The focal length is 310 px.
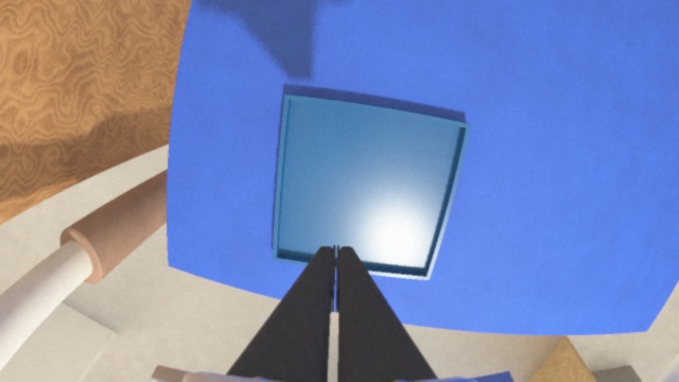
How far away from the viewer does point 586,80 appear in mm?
236

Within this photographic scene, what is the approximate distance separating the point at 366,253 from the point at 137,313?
6.074 feet

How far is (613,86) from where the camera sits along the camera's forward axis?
0.23 m

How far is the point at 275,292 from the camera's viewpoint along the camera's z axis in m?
0.33

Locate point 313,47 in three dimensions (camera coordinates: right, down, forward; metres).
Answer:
(-0.022, -0.123, 0.245)

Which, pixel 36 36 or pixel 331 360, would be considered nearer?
pixel 36 36

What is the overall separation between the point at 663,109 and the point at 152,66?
95.8 centimetres

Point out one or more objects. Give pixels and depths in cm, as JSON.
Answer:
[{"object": "tray", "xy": [365, 184], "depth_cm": 28.1}]

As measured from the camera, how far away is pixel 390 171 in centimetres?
27.6

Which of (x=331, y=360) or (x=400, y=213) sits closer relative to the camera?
(x=400, y=213)

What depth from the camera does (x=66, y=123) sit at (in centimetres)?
38.2

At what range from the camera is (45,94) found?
31.4 cm

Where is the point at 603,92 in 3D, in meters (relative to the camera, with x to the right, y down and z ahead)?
(0.286, -0.106, 0.238)

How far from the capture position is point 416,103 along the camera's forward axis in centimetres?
25.8

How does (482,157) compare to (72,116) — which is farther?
(72,116)

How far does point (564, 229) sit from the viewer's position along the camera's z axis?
29.2 cm

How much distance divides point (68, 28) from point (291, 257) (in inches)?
20.13

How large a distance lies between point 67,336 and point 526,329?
245.1 cm
